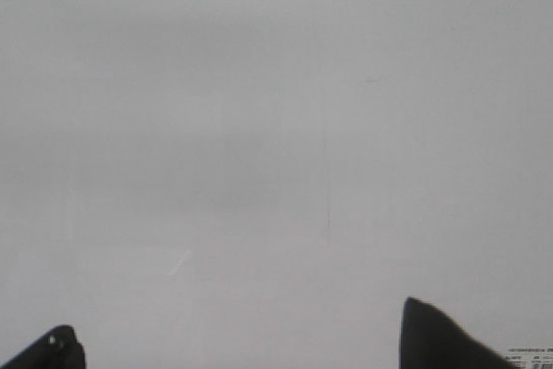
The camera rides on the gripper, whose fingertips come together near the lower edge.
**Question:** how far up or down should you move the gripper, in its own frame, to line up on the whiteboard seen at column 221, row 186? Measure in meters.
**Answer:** It's 0.022 meters down in the gripper's frame.

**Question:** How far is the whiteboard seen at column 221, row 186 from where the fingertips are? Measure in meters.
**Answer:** Estimated at 0.227 meters.

